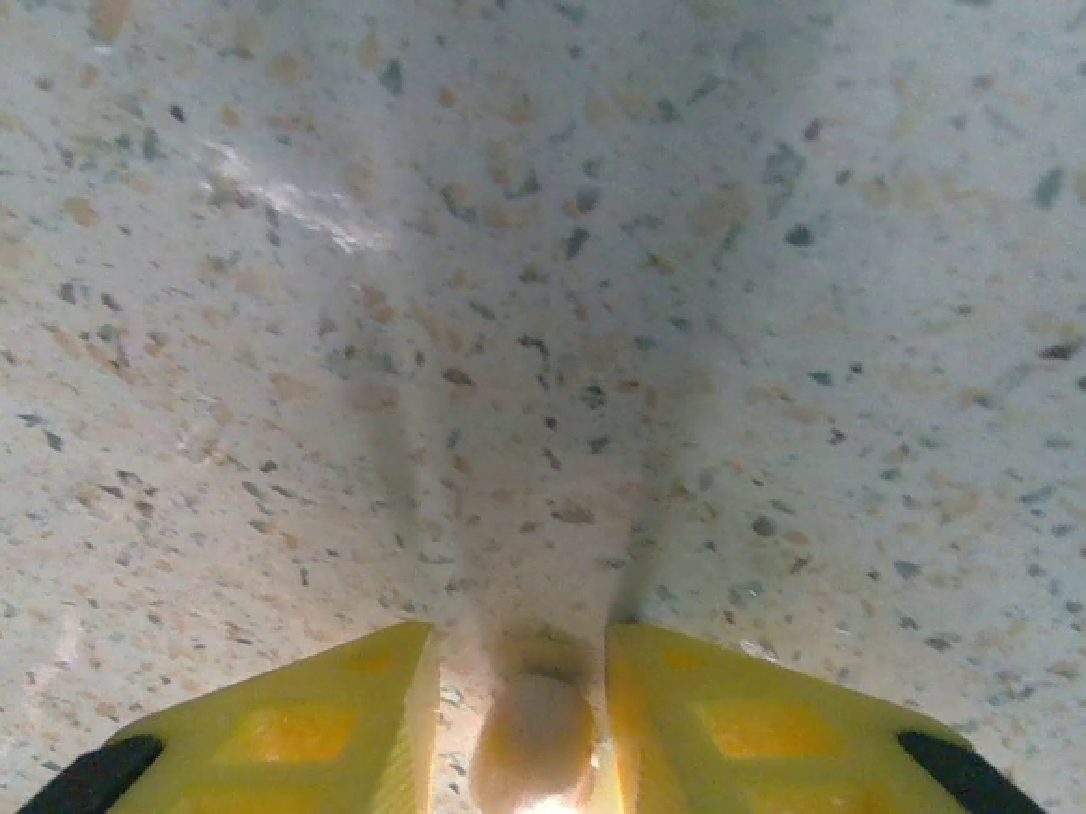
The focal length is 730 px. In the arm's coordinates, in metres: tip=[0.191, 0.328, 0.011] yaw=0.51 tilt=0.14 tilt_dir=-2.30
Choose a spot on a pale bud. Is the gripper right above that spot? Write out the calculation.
Pale bud: at (533, 746)
Spot straight below the gripper: (524, 660)
Error right in the image: about 0.002 m
Error up in the image: about -0.007 m
Image right, in the arm's axes = (cos(yaw), sin(yaw)) = (cos(0.51), sin(0.51)) = (0.873, 0.488)
Image up, in the arm's axes = (-sin(yaw), cos(yaw)) = (-0.488, 0.873)
Move = error right * image right + error up * image up = 0.002 * (0.873, 0.488) + (-0.007) * (-0.488, 0.873) = (0.005, -0.005) m
Goal = tip + move = (0.191, 0.328) + (0.005, -0.005) = (0.196, 0.323) m
Length of the move = sqrt(0.005^2 + (-0.005)^2) = 0.007 m
Lined up (within 0.02 m)? 0.007 < 0.02, so yes
